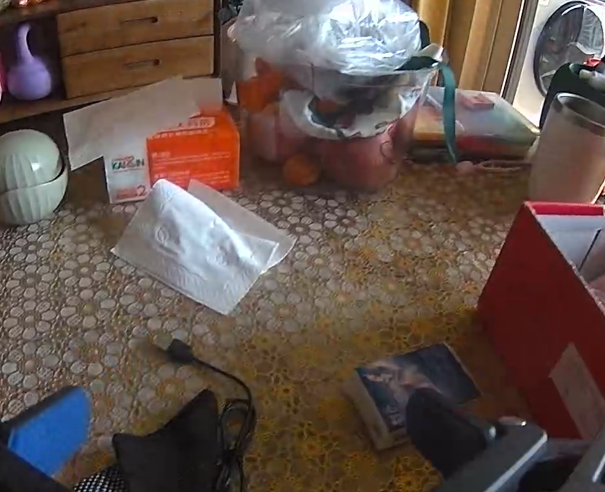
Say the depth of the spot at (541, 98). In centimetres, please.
From the viewpoint of this photo, the spot at (541, 98) is 185.2 centimetres away.
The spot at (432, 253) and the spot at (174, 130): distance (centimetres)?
The spot at (432, 253) and the spot at (174, 130) are 26.0 centimetres apart.
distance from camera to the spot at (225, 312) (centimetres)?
The spot at (225, 312) is at a depth of 36.4 centimetres.
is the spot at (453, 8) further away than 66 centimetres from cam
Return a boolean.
true
